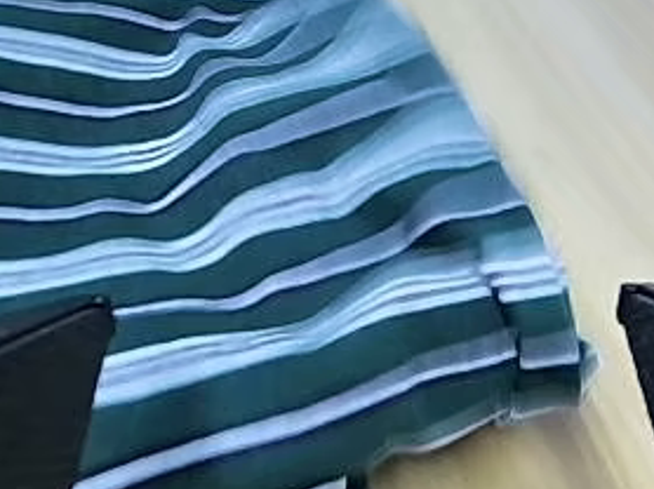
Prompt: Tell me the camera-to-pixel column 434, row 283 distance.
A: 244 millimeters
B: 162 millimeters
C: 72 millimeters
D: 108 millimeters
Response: B

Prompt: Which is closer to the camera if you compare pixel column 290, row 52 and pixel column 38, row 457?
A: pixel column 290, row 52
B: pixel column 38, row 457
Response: B

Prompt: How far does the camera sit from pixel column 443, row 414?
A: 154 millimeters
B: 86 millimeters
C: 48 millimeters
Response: A

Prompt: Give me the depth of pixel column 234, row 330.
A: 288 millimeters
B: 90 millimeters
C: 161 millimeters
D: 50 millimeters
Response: C

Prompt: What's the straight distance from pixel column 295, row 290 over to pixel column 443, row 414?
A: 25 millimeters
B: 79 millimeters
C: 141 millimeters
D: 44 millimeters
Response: D

